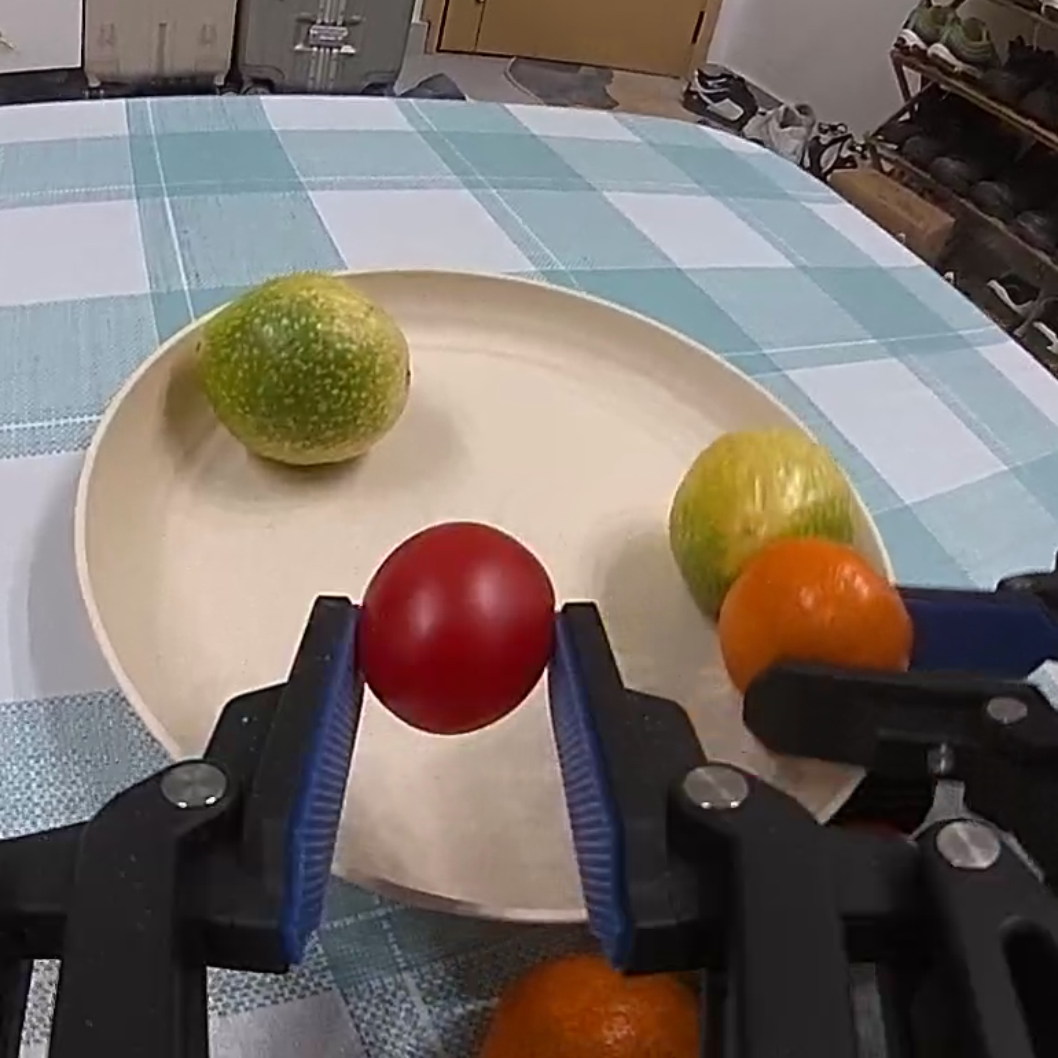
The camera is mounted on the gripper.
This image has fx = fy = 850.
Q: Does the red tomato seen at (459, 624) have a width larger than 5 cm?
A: no
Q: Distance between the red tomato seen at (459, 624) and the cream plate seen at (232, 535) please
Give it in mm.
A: Measured point to point, the red tomato seen at (459, 624) and the cream plate seen at (232, 535) are 145 mm apart.
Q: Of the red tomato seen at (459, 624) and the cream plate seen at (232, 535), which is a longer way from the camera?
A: Given the red tomato seen at (459, 624) and the cream plate seen at (232, 535), the farther one from the lens is the cream plate.
